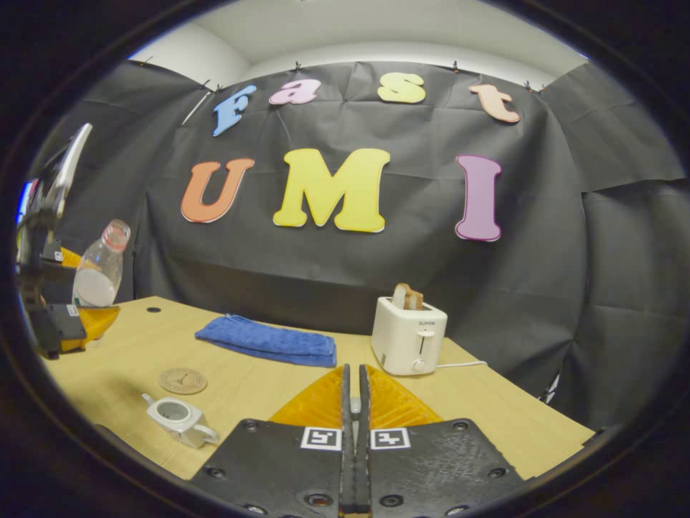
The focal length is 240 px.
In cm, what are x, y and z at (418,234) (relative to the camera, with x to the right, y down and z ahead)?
(19.0, -7.1, 57.3)

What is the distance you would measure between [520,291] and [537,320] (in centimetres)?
13.0

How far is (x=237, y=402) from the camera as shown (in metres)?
0.259

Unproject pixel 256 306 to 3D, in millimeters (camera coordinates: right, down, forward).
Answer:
(-267, 159, 649)

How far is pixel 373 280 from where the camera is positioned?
0.599m

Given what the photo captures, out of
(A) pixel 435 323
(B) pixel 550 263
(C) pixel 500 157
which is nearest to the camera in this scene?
(A) pixel 435 323

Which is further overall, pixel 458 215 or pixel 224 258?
pixel 224 258

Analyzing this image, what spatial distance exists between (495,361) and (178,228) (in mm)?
1160

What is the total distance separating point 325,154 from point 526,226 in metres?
0.645

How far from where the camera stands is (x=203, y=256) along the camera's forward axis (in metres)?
0.653

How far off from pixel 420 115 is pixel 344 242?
0.554 meters

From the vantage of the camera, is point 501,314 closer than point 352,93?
Yes

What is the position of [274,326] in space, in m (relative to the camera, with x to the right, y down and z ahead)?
(-0.208, 0.225, 0.630)

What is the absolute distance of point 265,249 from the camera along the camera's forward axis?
0.643 meters

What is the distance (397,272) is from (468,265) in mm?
195

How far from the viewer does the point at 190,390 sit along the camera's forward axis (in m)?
0.241

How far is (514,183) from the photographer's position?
19.82 inches

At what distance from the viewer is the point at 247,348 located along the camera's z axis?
44.8cm

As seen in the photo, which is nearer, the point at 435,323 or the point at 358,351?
the point at 435,323

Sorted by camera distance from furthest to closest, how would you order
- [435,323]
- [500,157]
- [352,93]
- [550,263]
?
1. [352,93]
2. [500,157]
3. [550,263]
4. [435,323]

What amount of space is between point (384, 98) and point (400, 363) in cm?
91.5

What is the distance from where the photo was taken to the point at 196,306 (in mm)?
674

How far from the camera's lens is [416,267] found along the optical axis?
0.582 meters
